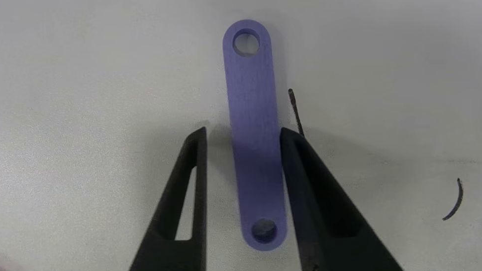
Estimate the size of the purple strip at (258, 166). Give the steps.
True span ≈ 8.8 cm
Edges: (244, 20), (266, 250)
Span in the image = sqrt((266 - 244)^2 + (250 - 20)^2) = 231 px
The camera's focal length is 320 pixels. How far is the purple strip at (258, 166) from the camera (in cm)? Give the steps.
Distance = focal length * true span / span in the image = 320 * 8.8 / 231 = 12.2 cm
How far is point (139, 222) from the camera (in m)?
0.134
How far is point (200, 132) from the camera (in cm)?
12.3
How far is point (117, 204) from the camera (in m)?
0.134
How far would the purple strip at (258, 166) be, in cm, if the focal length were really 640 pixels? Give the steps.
Distance = focal length * true span / span in the image = 640 * 8.8 / 231 = 24.4 cm
